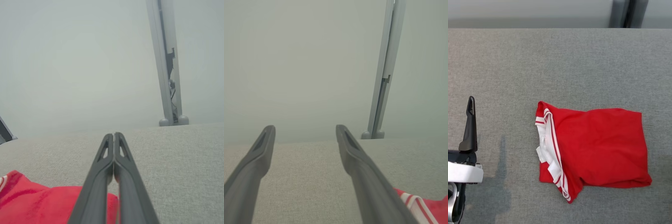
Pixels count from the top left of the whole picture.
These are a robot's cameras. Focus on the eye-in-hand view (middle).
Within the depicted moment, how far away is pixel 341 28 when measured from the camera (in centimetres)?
59.1

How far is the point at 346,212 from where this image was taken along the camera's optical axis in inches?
8.86

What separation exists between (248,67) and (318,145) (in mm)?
405

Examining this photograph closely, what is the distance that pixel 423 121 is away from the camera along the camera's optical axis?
0.83 m

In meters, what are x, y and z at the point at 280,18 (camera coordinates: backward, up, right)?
(-0.520, 0.331, -0.192)

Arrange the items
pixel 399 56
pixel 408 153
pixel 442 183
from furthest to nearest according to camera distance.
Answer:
1. pixel 399 56
2. pixel 408 153
3. pixel 442 183

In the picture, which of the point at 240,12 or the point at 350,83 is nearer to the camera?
the point at 240,12

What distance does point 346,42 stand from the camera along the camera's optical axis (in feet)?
2.01

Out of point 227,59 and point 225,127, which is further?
point 225,127

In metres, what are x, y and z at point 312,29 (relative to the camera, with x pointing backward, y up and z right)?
(-0.562, 0.304, -0.085)

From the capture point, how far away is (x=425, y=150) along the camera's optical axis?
415 millimetres

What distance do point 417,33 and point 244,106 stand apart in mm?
758

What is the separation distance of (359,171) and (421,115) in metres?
0.84

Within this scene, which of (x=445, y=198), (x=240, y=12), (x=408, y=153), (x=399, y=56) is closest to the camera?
(x=445, y=198)

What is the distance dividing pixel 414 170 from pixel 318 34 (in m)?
0.52

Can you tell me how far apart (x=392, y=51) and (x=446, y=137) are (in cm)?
38.4

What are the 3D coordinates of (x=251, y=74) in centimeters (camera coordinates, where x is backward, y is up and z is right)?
(-54.3, 14.4, -32.0)

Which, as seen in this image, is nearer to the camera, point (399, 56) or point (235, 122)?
point (235, 122)

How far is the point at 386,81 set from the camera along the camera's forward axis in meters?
0.72

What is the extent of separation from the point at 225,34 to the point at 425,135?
100.6cm

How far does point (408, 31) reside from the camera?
665mm

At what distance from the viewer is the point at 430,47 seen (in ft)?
2.32

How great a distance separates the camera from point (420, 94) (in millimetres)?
773
